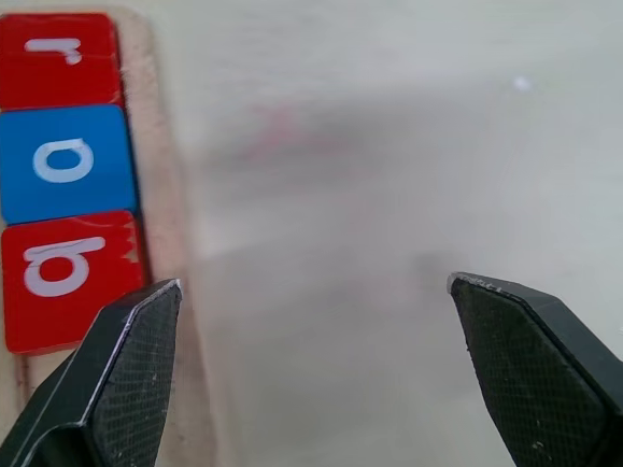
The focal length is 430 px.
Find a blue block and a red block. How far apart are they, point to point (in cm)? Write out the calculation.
Blue block: pixel (65, 158), depth ≈ 10.8 cm
Red block: pixel (69, 266), depth ≈ 10.1 cm
Offset across the image ≈ 2.8 cm
Depth offset = 10.8 - 10.1 = 0.7 cm
Distance = √(offset across the image² + depth offset²) = √(2.8² + 0.7²) = 2.9 cm
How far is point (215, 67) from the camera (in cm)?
13.0
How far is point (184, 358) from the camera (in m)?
0.103
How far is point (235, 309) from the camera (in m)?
0.110
